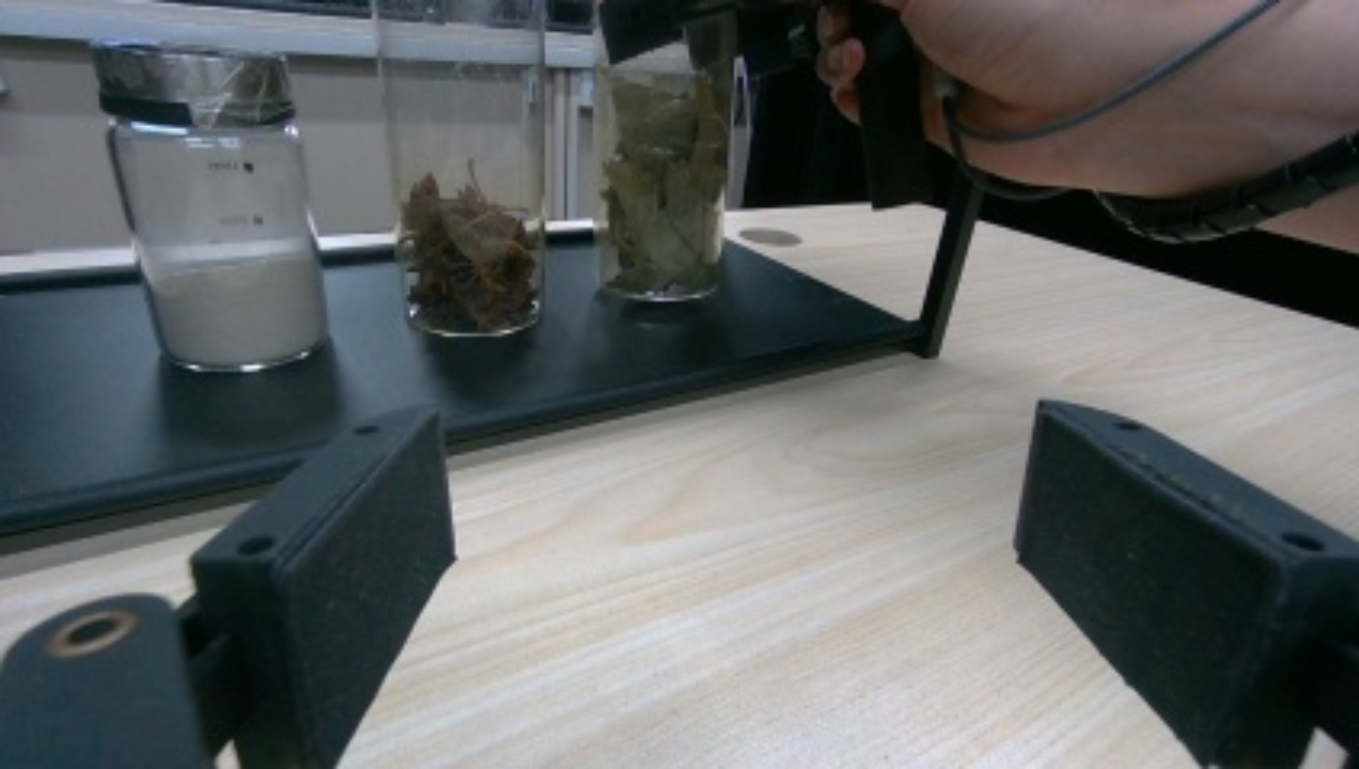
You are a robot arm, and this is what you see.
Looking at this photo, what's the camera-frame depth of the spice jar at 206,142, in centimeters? 22.0 cm.
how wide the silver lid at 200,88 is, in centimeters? 2.3 cm.
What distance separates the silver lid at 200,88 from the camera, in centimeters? 21.3 cm.
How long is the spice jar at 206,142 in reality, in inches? 4.2 in.
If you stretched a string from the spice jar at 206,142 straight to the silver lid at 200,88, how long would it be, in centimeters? 1.6 cm.
